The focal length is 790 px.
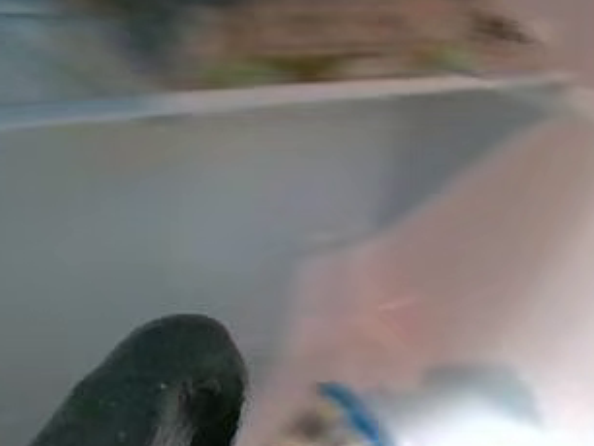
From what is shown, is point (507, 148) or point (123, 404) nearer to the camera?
point (123, 404)

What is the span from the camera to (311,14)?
0.770ft

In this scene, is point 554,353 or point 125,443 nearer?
point 125,443

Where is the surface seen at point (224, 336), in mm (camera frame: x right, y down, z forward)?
(-8, 13, 94)

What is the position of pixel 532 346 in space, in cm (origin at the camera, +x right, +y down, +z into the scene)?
(11.8, 6.2, 38.3)

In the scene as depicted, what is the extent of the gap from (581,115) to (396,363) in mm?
160

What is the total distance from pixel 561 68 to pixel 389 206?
0.117 metres

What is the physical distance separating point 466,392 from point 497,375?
0.061 ft

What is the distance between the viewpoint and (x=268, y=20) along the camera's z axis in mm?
227

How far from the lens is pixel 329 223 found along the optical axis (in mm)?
398

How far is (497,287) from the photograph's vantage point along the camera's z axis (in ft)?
1.291

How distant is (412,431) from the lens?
37.0 centimetres

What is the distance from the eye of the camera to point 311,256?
0.401 metres

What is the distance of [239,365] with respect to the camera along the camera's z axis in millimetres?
95

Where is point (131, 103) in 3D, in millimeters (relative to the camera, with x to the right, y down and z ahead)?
(-42, -30, 210)

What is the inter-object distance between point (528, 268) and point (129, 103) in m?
0.234

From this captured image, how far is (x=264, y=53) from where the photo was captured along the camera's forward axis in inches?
8.72

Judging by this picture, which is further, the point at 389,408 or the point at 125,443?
the point at 389,408

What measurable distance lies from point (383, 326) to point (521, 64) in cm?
19.9

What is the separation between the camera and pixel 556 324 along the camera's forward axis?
37.2 cm

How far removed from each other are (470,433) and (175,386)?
0.327 m
